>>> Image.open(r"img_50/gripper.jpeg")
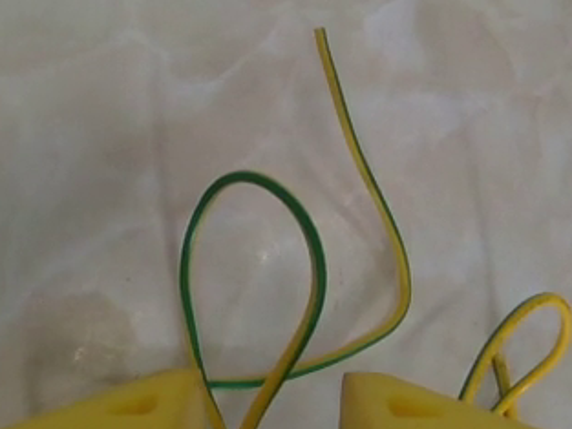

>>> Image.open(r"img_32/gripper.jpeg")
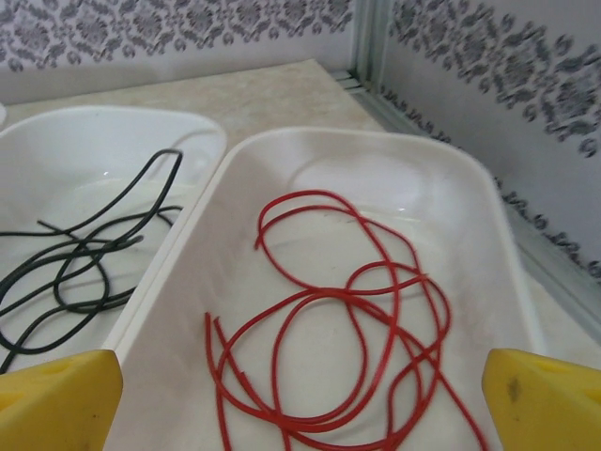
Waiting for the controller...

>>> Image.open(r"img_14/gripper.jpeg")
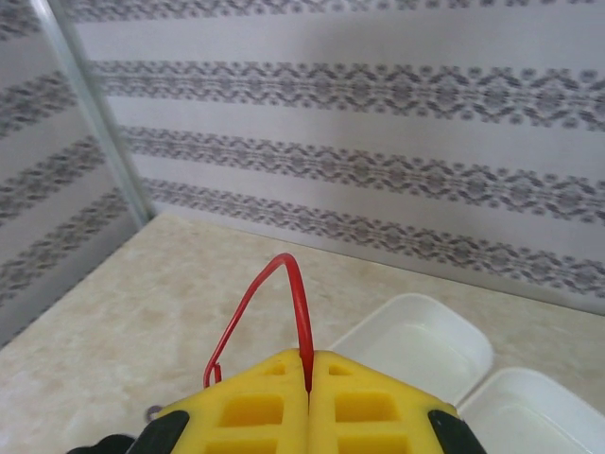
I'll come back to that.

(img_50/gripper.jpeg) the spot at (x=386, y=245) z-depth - 5 in
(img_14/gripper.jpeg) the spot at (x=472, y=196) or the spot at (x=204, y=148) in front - The spot at (x=472, y=196)
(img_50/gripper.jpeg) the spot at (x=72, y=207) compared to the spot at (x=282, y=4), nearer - The spot at (x=72, y=207)
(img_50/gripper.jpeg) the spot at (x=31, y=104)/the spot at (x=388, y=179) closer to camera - The spot at (x=31, y=104)
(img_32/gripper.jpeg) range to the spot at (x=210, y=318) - 8 in
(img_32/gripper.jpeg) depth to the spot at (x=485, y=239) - 8 in
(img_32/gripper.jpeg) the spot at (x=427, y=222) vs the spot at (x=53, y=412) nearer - The spot at (x=53, y=412)
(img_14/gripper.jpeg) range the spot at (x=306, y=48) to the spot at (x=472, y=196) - 13 in
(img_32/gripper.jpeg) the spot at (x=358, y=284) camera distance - 9 in
